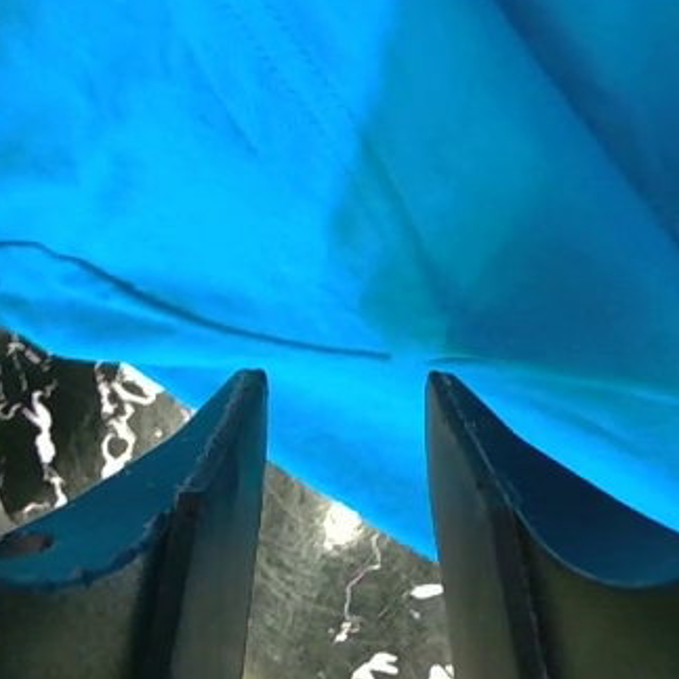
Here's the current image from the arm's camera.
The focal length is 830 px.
Q1. How much left-right adjustment before the fingers are lined up with the blue cloth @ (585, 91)? A rough figure will do.
A1. right 38 mm

Q2. How much more must the gripper move forward for its fingers to be level with the blue cloth? A rough figure will do.
A2. ~24 mm

